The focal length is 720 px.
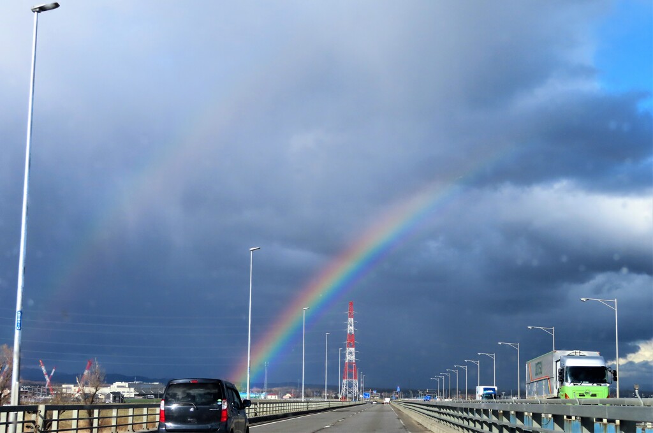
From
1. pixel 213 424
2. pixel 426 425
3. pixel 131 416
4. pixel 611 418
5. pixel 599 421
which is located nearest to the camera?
pixel 611 418

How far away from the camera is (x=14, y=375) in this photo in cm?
2136

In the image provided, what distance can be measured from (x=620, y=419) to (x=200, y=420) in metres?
13.9

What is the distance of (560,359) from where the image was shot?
53781 millimetres

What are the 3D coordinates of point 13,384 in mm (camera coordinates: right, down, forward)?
(-9090, 4883, 20922)

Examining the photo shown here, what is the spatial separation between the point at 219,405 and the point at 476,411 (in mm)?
8267

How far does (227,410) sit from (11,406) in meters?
5.52

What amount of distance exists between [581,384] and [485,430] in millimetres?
36463

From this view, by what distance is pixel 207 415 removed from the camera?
1970 cm

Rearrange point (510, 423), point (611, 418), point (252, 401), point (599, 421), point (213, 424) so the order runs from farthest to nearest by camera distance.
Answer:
1. point (252, 401)
2. point (213, 424)
3. point (510, 423)
4. point (599, 421)
5. point (611, 418)

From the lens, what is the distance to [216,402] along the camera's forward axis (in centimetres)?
1988

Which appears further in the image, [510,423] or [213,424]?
[213,424]

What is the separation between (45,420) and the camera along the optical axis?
19.6 metres

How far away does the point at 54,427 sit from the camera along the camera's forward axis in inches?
1001

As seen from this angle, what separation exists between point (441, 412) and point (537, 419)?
23922mm

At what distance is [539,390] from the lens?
61469mm

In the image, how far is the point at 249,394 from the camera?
2041 inches

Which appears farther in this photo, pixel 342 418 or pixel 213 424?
pixel 342 418

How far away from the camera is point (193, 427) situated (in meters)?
19.6

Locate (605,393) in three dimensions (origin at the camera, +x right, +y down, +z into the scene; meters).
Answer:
(20.12, 12.79, 52.03)

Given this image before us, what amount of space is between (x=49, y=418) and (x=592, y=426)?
1630cm

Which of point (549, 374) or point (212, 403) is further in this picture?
point (549, 374)

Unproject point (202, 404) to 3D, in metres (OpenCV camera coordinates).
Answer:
(-3.40, 5.15, 19.75)
